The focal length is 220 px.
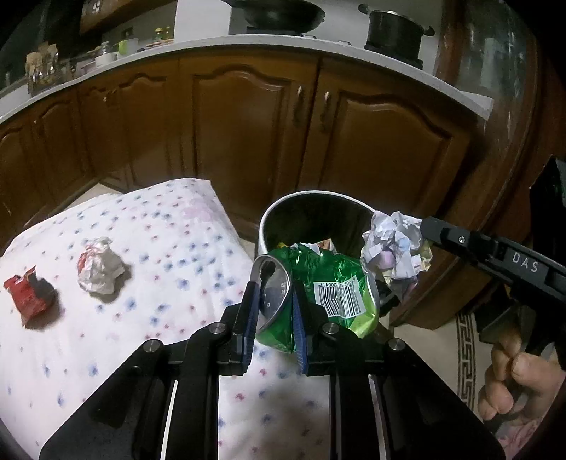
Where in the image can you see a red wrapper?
[29,294]

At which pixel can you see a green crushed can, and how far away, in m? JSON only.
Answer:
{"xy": [318, 286], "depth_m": 0.130}

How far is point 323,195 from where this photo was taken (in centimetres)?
33.8

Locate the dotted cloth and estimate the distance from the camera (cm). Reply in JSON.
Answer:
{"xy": [183, 254], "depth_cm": 24.8}

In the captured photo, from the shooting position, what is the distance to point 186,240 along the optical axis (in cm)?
26.5

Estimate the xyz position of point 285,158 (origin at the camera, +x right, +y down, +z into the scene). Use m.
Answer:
(0.033, -0.222, 0.628)

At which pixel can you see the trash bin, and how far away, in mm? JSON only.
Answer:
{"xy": [279, 212], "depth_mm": 308}

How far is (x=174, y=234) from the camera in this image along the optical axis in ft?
0.88

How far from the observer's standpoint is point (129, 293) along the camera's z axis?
0.653ft

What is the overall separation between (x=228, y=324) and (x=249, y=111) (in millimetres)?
625

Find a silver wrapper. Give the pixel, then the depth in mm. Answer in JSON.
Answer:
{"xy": [100, 266], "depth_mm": 173}

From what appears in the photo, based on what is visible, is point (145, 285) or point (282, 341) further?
point (145, 285)

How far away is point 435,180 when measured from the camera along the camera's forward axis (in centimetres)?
48.3

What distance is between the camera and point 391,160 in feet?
1.69

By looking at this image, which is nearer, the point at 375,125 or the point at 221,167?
the point at 375,125

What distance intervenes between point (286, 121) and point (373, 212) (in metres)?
0.38

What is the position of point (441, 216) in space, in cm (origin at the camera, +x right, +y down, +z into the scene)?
(54.6, -5.3, 56.2)

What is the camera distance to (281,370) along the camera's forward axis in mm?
167

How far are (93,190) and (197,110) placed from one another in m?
1.07

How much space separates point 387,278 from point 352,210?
0.23 metres

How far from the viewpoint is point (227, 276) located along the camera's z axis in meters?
0.24

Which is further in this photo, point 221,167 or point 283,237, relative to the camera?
point 221,167
